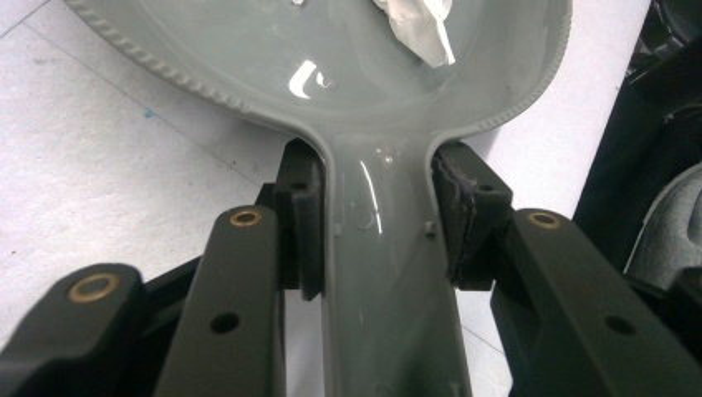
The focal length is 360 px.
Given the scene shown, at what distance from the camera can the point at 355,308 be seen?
0.271 ft

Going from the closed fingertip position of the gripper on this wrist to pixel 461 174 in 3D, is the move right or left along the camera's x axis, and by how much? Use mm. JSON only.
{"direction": "right", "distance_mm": 22}

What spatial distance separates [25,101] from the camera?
100 millimetres

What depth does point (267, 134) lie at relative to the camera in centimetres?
11.6

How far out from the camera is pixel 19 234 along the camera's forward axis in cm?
9.4

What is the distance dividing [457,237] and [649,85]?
0.470 meters

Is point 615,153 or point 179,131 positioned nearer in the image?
point 179,131

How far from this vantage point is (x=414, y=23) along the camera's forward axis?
13.8 cm

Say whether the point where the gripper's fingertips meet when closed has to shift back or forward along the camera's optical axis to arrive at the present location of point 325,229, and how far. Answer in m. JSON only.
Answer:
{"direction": "back", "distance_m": 0.020}

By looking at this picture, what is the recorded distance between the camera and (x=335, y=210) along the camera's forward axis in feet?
0.298

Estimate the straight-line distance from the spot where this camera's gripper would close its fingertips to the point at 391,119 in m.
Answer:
0.028

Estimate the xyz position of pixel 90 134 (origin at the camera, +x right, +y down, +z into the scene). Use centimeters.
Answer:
(-7.6, -1.9, 10.4)

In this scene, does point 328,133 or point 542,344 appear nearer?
point 542,344

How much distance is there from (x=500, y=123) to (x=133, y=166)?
11.1cm

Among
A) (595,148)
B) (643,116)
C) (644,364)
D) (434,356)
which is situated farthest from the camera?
(643,116)

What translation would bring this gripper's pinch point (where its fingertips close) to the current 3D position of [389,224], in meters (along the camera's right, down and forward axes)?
(0.005, 0.011, -0.016)

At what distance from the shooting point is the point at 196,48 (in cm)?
10.8

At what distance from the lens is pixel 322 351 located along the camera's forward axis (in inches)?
4.41

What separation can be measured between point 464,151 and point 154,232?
91mm

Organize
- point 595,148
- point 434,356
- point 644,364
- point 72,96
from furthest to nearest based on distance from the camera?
point 595,148 → point 72,96 → point 434,356 → point 644,364

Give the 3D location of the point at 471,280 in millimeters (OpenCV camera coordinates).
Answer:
(29, 20, 86)

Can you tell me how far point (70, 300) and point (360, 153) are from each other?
0.234 ft

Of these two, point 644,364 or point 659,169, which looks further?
point 659,169

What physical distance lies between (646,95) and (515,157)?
38.2 centimetres

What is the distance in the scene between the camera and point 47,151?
3.92 inches

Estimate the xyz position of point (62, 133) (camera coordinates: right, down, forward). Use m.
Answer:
(-0.082, -0.019, 0.101)

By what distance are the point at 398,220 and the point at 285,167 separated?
32 mm
